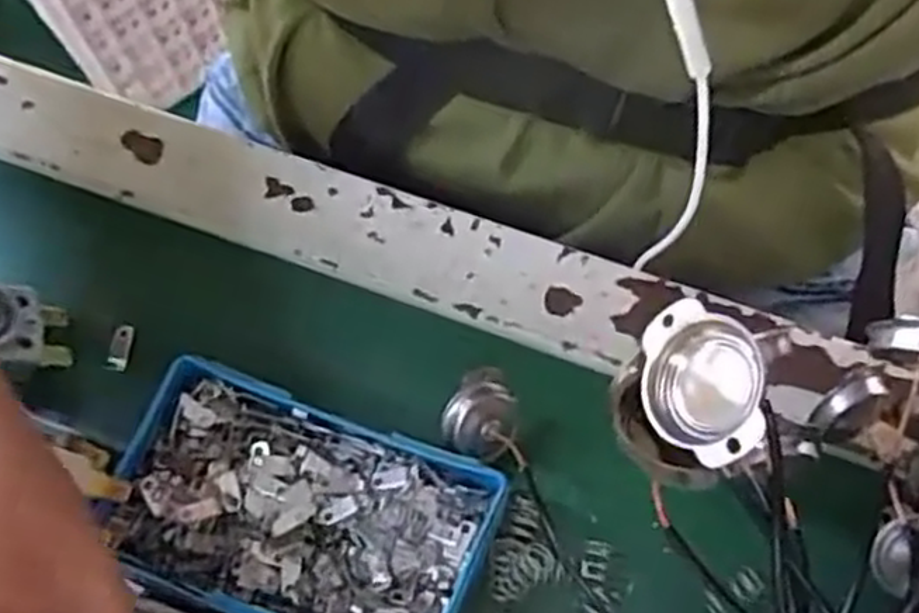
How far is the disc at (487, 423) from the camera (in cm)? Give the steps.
Edge pixels: (488, 367), (488, 466)
Real span ≈ 3.2 cm
Span in pixels = 466 - 367 = 99 px
Focal length ≈ 950 px
Depth = focal length * real span / span in pixels = 950 * 3.2 / 99 = 30.7 cm
